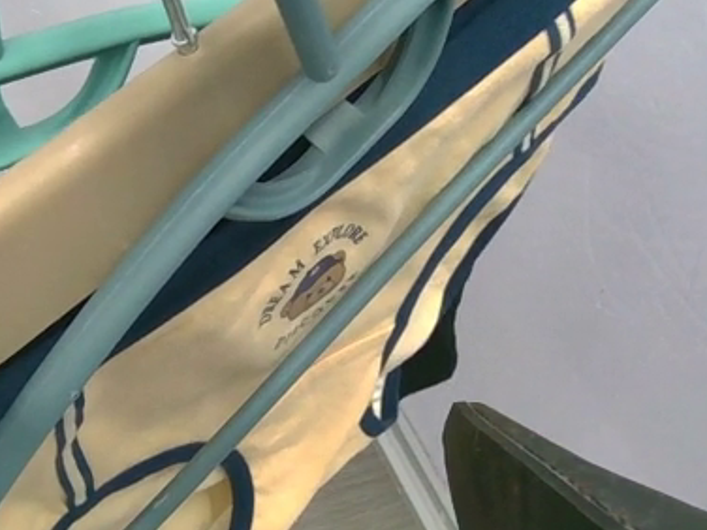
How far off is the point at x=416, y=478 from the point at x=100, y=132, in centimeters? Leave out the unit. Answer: 55.8
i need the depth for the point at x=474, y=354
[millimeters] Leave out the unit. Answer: 609
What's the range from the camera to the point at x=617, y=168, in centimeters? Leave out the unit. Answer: 46.4
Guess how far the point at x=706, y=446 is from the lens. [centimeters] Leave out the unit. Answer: 44.3
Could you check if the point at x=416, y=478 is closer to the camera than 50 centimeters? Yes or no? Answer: No
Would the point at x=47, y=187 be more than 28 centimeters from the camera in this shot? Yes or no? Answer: No
